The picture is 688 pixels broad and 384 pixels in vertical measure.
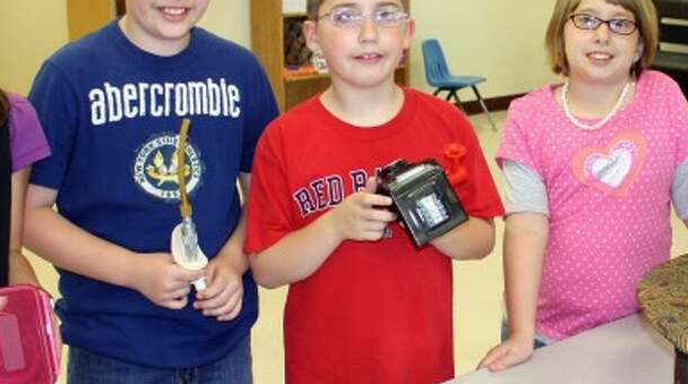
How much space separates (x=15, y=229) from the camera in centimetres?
174

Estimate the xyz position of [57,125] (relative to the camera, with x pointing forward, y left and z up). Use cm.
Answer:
(181, 44, 10)

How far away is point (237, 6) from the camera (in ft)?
21.2

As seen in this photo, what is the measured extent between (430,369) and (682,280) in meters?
0.43

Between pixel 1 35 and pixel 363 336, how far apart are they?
6.34m

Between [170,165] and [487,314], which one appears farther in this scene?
[487,314]

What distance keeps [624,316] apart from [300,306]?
565 mm

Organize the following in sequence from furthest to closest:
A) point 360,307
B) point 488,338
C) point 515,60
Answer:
point 515,60, point 488,338, point 360,307

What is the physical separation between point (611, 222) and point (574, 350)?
0.25m

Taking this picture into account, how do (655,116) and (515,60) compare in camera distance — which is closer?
(655,116)

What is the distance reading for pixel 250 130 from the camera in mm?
1967

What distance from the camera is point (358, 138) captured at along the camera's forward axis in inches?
72.2

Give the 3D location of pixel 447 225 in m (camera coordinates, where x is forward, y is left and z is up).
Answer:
(1.60, -0.14, -0.05)

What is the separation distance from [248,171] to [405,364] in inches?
16.9

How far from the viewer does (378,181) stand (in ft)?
5.24

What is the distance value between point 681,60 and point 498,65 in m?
1.75

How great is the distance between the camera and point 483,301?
411 centimetres

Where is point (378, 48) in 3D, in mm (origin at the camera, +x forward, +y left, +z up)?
(1807, -53, 222)

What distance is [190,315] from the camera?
6.20 ft

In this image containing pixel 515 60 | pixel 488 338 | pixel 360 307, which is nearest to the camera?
pixel 360 307

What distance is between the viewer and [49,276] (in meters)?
4.45

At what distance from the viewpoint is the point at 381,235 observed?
1.65 m

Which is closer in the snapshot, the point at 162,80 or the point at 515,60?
the point at 162,80
